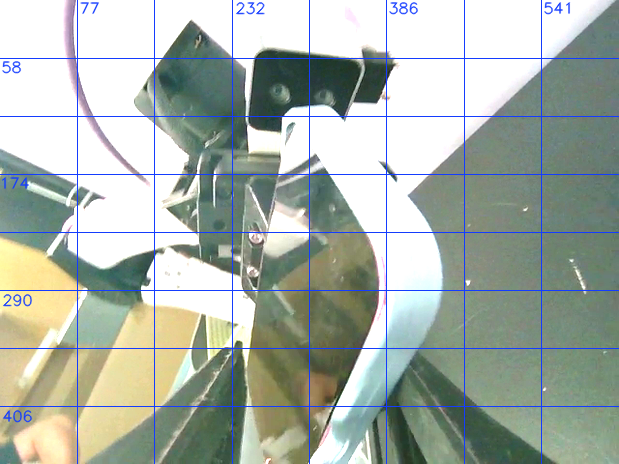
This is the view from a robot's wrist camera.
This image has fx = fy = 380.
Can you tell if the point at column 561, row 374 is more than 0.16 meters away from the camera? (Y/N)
Y
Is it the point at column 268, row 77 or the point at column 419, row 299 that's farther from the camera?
The more distant is the point at column 268, row 77.
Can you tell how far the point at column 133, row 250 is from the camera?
Around 0.399 meters.
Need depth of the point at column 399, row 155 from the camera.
0.693 meters.
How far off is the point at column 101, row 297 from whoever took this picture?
It's 0.468 meters away.
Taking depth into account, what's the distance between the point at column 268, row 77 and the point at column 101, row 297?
It comes to 0.429 meters.
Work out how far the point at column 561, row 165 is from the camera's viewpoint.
It's roughly 0.447 meters from the lens.
